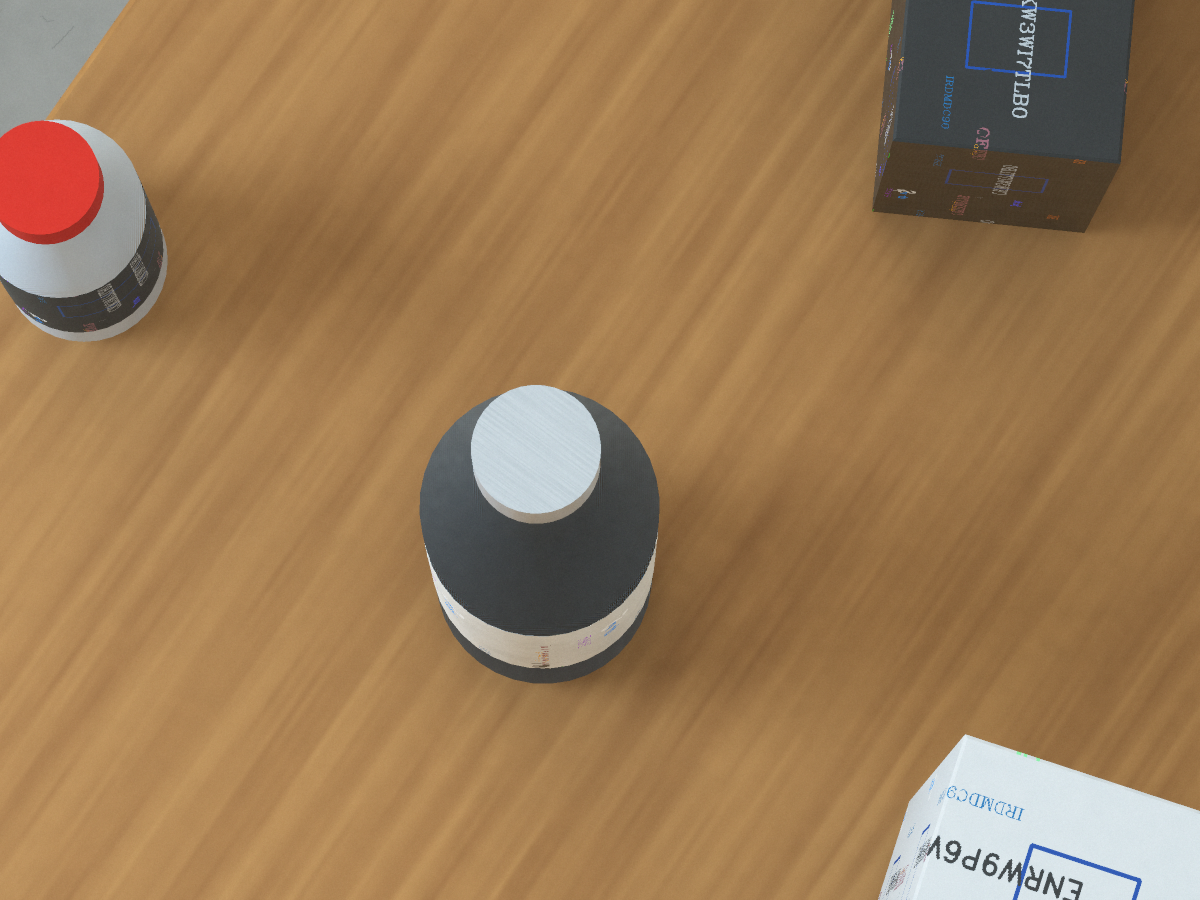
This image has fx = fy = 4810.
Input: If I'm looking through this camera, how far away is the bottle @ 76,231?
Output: 1.24 m
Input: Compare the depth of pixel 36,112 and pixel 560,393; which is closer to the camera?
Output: pixel 560,393
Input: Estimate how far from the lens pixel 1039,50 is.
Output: 1.26 m
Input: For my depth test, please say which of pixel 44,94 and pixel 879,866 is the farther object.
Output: pixel 44,94
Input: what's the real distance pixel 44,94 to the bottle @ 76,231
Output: 0.88 m
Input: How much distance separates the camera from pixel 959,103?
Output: 1.26 m
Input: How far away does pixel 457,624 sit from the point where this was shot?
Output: 1.28 m
